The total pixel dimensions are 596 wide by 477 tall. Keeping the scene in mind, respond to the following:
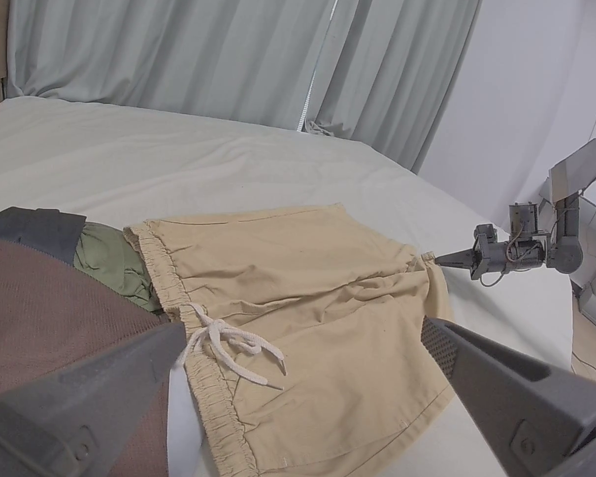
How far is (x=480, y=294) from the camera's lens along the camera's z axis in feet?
1.598

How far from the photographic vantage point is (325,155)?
41.11 inches

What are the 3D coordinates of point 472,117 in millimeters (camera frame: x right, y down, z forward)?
(1450, -944, 1684)

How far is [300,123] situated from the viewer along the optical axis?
1.370 meters

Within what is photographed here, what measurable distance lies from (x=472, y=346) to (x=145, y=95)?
1.244 meters

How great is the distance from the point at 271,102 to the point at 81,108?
88.3 cm

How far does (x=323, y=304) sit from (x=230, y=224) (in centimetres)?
20.1

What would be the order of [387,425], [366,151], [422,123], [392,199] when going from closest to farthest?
[387,425] → [392,199] → [366,151] → [422,123]

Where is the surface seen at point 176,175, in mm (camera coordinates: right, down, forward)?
(-262, -128, 503)

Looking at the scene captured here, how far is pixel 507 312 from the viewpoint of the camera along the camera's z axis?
0.457 metres

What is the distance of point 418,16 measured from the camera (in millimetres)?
1175

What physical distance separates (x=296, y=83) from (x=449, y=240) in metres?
1.064

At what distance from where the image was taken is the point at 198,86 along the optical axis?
3.184ft

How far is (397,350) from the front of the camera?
1.016 ft

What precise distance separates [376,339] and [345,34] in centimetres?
143.9

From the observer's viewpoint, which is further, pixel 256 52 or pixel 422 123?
pixel 422 123

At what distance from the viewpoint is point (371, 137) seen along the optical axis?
5.716ft

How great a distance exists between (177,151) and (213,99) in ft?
1.964

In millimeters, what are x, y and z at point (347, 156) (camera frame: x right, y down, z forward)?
(239, -389, 1165)

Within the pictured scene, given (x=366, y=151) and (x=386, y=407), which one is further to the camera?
(x=366, y=151)

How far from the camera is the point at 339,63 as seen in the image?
1.235m

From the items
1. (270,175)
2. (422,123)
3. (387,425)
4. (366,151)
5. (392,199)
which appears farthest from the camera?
(422,123)

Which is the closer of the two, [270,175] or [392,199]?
[270,175]
